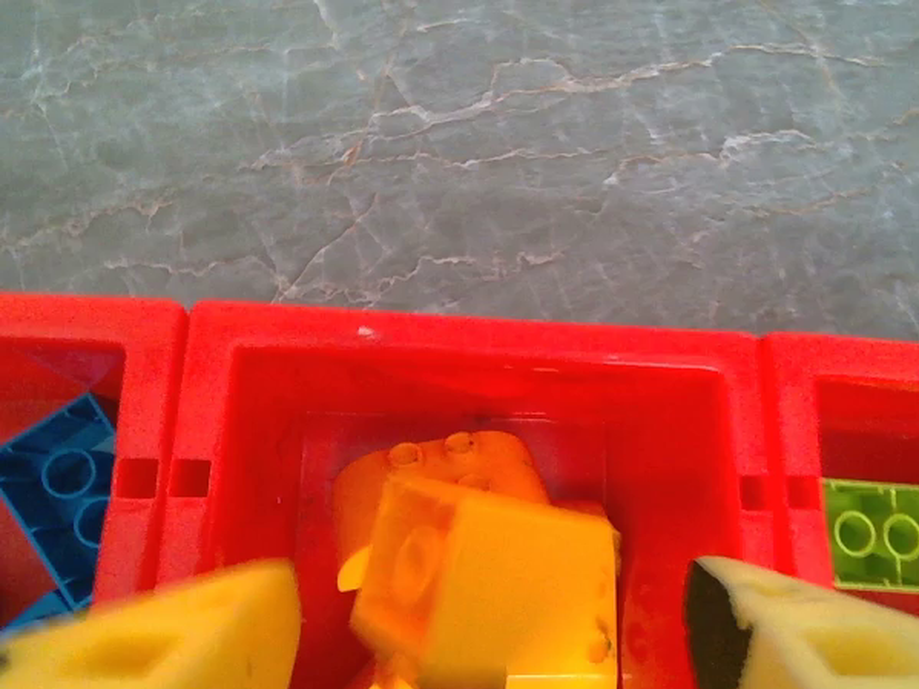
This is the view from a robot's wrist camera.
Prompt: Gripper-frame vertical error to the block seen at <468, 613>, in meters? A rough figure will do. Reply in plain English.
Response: The TCP, moving up or down in the gripper frame to center on the block seen at <468, 613>, needs to go 0.04 meters down.

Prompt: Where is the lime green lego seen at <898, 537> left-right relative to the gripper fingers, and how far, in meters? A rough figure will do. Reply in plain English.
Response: Taken left-right from the claw, the lime green lego seen at <898, 537> is located 0.13 meters right.

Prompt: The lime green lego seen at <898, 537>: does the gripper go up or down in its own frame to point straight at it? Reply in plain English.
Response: In the gripper frame, the vertical direction toward the lime green lego seen at <898, 537> is down.

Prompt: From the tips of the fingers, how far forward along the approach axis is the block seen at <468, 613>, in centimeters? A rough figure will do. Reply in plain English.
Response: Counting only the direction the gripper points, the block seen at <468, 613> is ahead of the jaw tips by 3 centimeters.

